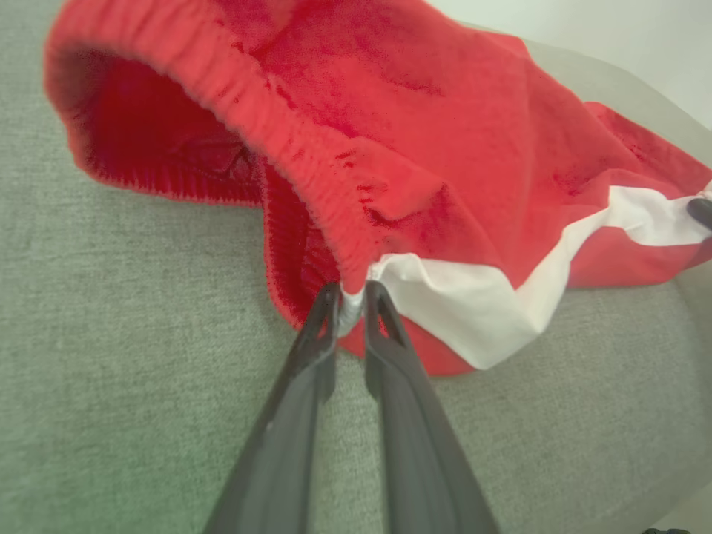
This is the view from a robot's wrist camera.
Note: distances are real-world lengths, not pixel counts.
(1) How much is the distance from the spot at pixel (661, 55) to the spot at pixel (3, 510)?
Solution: about 118.8 cm
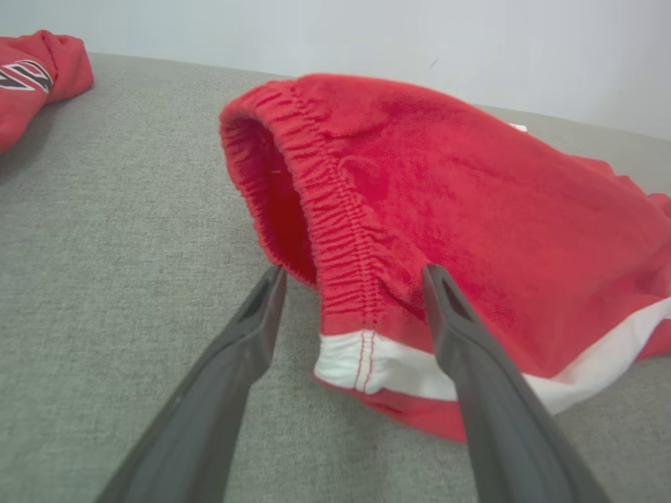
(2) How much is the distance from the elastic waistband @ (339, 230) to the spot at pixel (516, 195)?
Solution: about 9.2 cm
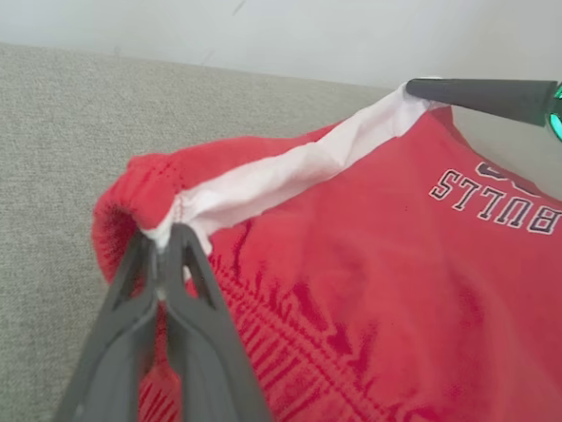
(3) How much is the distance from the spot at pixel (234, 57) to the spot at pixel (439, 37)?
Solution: about 28.8 cm
